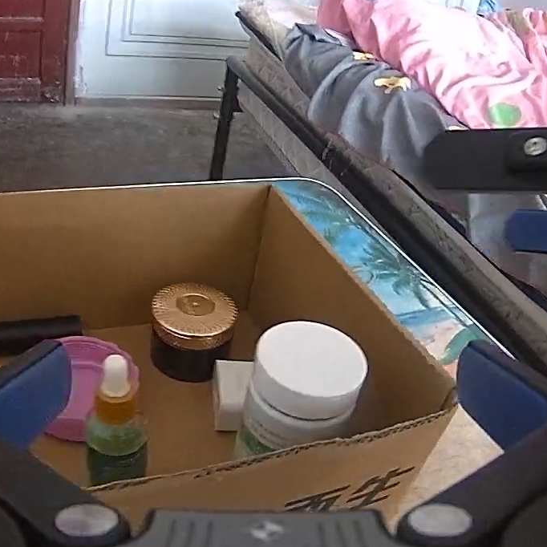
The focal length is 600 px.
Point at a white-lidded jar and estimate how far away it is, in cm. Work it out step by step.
Location: (309, 370)
Edges: (249, 384), (354, 406)
Span in pixels = sqrt((354 - 249)^2 + (406 - 384)^2) = 107 px
True span ≈ 5.0 cm
Distance = focal length * true span / span in pixels = 600 * 5.0 / 107 = 28.0 cm
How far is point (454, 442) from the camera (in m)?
0.379
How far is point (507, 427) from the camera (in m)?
0.109
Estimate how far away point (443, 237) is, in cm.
73.5
